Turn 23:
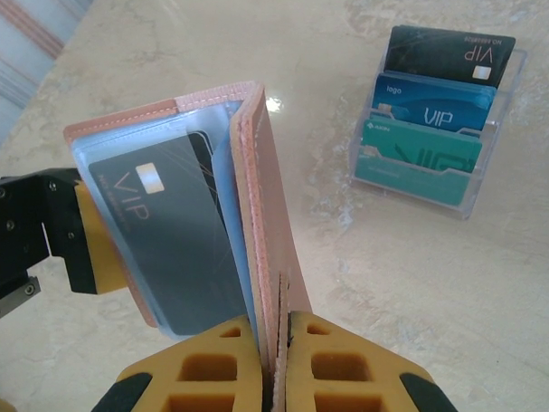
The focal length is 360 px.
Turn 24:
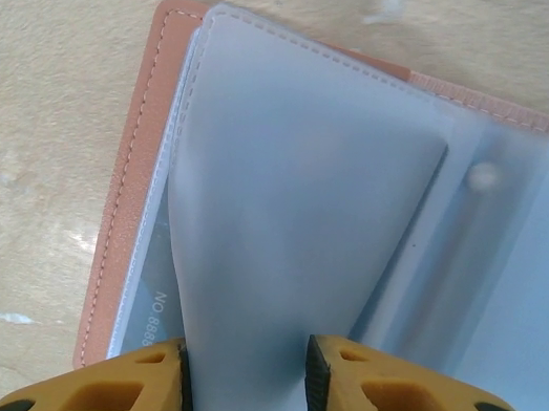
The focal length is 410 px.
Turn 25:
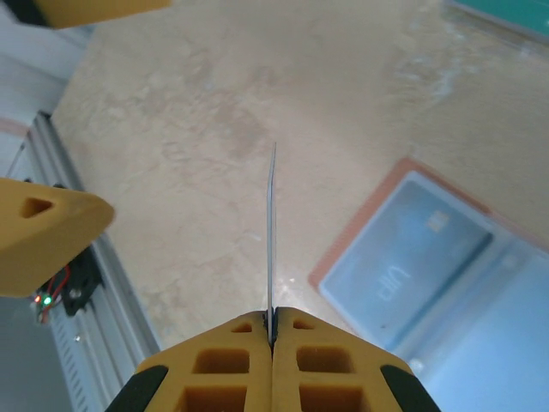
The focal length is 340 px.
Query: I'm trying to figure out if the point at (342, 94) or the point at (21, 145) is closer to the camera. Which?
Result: The point at (342, 94)
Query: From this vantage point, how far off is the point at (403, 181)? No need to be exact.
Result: 20 centimeters
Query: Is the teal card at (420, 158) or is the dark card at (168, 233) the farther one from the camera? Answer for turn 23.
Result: The teal card
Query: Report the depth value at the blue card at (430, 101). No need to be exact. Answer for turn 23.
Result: 28 centimeters
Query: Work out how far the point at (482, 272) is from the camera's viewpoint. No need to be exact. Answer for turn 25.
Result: 17 centimeters
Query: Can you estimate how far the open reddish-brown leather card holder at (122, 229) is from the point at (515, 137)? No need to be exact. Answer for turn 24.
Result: 10 centimeters
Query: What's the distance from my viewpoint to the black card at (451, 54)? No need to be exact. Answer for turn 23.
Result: 28 centimeters
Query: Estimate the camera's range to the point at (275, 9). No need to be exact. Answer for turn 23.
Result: 45 centimeters
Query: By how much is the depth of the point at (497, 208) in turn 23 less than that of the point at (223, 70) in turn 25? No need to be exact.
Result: 5 centimeters
